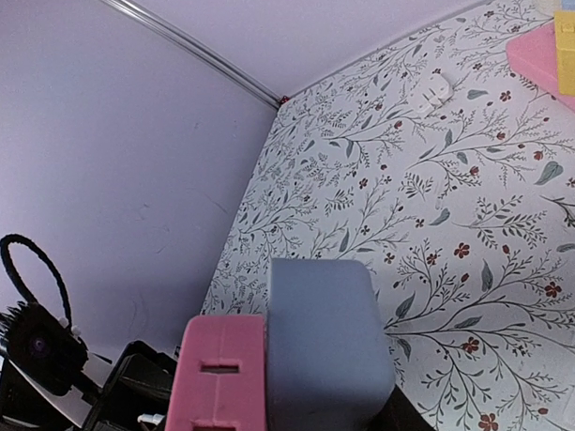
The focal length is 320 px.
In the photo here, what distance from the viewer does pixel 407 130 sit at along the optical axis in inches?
16.74

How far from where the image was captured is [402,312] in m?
0.315

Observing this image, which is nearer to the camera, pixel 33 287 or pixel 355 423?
pixel 355 423

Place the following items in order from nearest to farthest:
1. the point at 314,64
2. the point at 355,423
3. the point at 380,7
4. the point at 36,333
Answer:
1. the point at 355,423
2. the point at 36,333
3. the point at 380,7
4. the point at 314,64

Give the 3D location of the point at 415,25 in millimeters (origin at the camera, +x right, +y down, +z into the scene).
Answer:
(250, -370, 517)

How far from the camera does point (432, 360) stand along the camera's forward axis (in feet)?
0.859

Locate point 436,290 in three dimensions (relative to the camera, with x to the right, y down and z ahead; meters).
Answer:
(0.151, 0.076, 0.295)

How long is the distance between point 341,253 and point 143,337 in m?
0.539

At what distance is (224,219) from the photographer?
82.4cm

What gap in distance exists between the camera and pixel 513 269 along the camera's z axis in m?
0.237

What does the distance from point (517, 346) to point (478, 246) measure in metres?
0.107

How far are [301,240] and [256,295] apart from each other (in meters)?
0.129

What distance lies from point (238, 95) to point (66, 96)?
475 millimetres

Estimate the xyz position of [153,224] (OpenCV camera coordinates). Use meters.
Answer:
(-0.317, 0.022, 0.713)

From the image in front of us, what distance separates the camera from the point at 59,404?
14.2 cm

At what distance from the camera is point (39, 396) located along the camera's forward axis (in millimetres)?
159

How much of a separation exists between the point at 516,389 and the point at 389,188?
28.8 centimetres

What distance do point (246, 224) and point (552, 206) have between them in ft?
1.927

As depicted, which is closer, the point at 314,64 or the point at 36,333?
the point at 36,333

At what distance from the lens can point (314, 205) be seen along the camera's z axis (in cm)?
52.9

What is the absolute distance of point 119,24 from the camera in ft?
2.171

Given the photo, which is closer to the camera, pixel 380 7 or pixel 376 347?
pixel 376 347

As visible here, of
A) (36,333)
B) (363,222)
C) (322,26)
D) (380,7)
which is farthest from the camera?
(322,26)
